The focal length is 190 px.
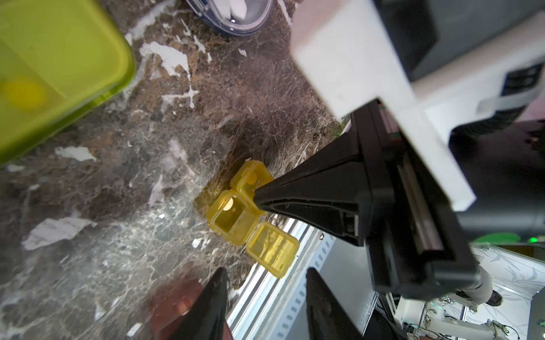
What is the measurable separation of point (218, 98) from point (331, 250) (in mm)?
284

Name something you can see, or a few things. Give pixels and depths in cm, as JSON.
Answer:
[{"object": "small yellow pillbox", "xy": [233, 217], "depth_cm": 16.3}]

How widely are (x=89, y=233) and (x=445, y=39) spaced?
0.16 m

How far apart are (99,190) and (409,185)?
16.1cm

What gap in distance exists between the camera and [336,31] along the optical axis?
42 millimetres

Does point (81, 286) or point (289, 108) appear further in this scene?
point (289, 108)

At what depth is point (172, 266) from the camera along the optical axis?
0.14 metres

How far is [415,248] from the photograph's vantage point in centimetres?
8.1

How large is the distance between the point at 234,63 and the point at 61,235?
0.14 metres

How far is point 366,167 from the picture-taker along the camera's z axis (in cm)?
9.7

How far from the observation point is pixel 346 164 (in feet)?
0.34

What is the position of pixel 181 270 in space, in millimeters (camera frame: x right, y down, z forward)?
(-65, 73, 147)

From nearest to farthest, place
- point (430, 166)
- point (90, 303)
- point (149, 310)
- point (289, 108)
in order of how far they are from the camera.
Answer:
point (430, 166), point (90, 303), point (149, 310), point (289, 108)

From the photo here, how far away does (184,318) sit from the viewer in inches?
2.51

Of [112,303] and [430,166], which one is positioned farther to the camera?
[112,303]

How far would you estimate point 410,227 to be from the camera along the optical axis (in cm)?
8.5

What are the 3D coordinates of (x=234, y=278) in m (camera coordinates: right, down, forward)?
(-0.031, 0.100, 0.186)

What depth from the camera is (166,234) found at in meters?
0.14
